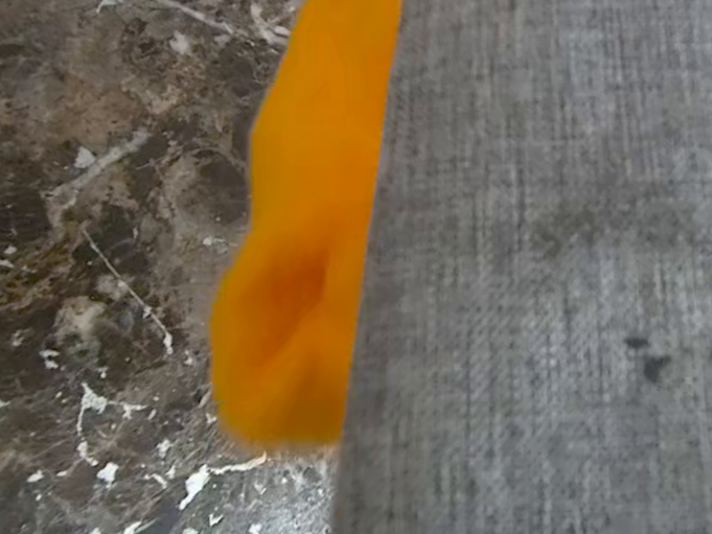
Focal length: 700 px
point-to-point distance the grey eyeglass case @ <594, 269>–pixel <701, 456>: 2.2 cm
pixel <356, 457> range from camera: 8.4 cm
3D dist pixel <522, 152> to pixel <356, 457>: 3.8 cm
